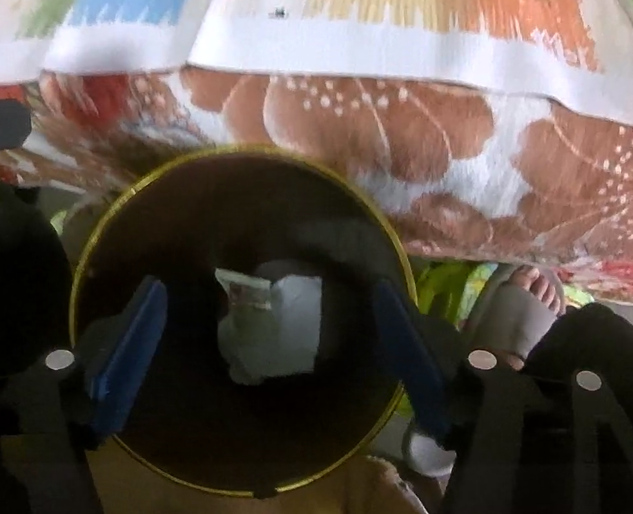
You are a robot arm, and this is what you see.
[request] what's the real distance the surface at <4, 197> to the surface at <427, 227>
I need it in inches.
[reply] 35.4in
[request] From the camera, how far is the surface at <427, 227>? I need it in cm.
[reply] 31.2cm
